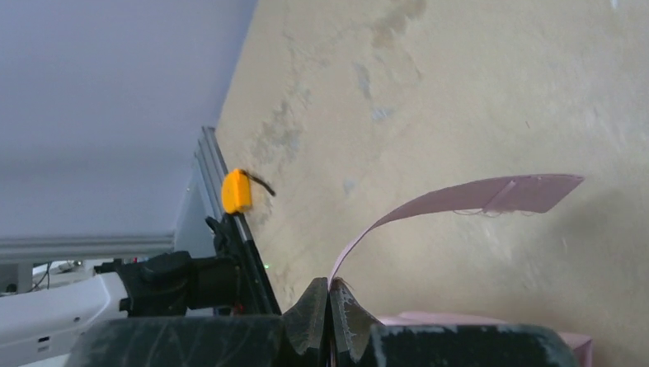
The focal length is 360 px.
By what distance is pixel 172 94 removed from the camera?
1.911 feet

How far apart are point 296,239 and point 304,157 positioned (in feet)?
0.291

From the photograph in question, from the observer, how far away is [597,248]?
165 mm

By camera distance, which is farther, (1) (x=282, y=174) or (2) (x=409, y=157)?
(1) (x=282, y=174)

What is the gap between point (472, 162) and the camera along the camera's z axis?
22.2 cm

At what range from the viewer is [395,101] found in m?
0.281

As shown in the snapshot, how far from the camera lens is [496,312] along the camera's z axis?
203 millimetres

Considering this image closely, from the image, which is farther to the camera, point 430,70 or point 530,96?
point 430,70

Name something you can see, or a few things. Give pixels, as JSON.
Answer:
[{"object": "thin pink strap", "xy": [466, 198]}]

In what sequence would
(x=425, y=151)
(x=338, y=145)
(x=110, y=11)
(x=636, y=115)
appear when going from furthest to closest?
(x=110, y=11) → (x=338, y=145) → (x=425, y=151) → (x=636, y=115)

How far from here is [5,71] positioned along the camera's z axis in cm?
47.0

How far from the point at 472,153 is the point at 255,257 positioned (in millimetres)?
331

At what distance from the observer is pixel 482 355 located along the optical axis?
0.030 m

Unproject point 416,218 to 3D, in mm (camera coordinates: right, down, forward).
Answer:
(66, 25, 254)

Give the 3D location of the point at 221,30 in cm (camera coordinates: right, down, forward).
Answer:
(-15.4, -23.0, 54.3)

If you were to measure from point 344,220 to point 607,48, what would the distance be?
219 mm

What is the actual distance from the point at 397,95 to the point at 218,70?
15.63 inches

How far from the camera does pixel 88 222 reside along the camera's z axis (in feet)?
2.233
